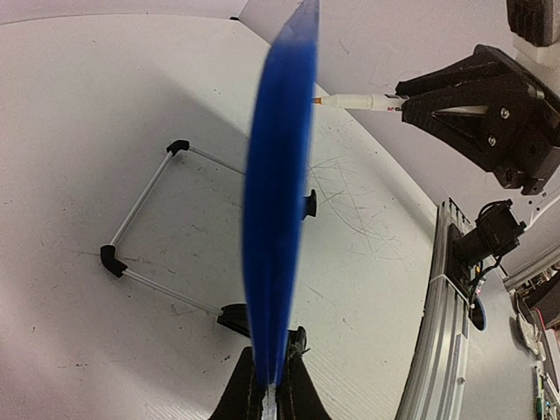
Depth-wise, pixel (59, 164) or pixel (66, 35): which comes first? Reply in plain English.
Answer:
In the comparison between pixel (59, 164) and pixel (66, 35), the closer to the camera is pixel (59, 164).
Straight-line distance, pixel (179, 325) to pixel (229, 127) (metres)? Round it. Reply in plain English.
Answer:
The direct distance between pixel (179, 325) and pixel (229, 127) works out to 0.26 metres.
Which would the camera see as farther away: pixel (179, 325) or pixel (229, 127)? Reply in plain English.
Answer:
Between pixel (179, 325) and pixel (229, 127), the object deeper in the scene is pixel (229, 127).
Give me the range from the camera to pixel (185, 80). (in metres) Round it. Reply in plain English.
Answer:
Along the camera's viewing axis, pixel (185, 80) is 0.39 metres out.
